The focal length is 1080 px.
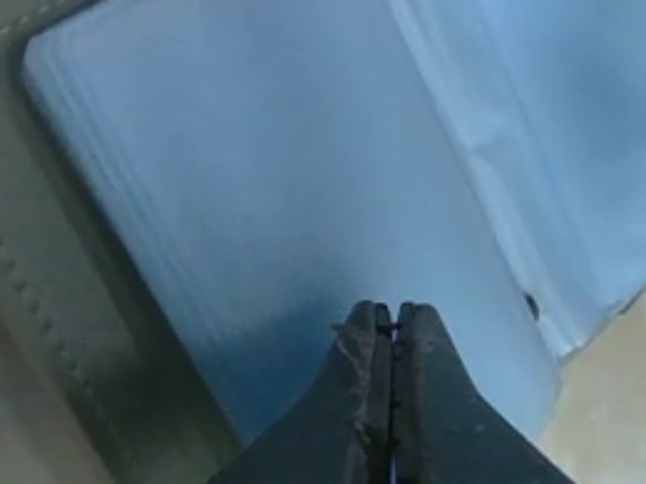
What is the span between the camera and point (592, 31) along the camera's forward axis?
0.600ft

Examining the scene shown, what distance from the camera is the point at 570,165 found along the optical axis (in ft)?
0.623

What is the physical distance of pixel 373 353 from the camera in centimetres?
12.8

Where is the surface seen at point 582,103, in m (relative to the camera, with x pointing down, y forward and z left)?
(-0.025, 0.187, -0.046)

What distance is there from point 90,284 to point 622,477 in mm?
121

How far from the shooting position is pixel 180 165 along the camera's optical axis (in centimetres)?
14.3

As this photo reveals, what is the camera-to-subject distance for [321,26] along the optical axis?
0.515 feet

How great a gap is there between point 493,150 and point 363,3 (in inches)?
1.43

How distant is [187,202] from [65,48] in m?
0.025

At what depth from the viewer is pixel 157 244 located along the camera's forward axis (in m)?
0.142

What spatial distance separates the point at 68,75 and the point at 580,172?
9.6 centimetres

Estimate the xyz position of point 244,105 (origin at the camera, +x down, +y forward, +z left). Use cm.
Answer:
(-1.9, 14.9, 1.1)

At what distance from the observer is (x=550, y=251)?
19.0cm

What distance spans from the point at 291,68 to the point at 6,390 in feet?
0.192

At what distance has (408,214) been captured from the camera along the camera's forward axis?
6.60 inches

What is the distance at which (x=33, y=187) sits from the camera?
145 mm

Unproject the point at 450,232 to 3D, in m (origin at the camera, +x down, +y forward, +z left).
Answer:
(-0.002, 0.174, -0.021)

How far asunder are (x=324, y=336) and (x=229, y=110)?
1.40 inches
